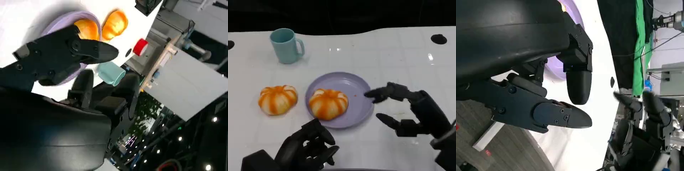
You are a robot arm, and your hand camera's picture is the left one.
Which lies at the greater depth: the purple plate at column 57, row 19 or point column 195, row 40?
Point column 195, row 40.
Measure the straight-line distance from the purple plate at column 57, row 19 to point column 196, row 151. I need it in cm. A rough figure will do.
401 centimetres.
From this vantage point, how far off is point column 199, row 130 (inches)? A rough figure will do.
136 inches.
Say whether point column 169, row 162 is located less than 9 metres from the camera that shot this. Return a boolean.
True
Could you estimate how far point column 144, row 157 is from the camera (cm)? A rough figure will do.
451 centimetres.
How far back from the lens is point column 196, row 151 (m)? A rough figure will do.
3.27 metres.
